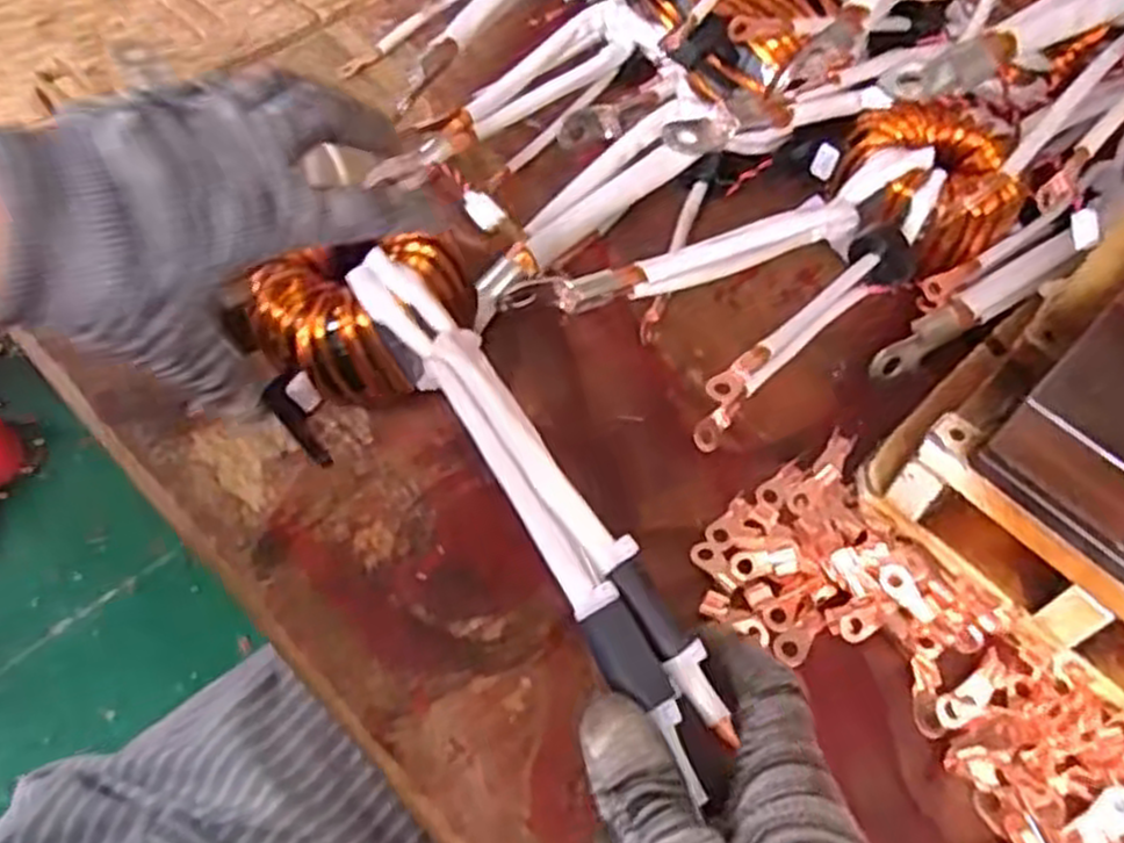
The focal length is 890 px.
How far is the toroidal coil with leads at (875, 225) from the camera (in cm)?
39.2
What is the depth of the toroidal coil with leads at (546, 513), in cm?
31.0
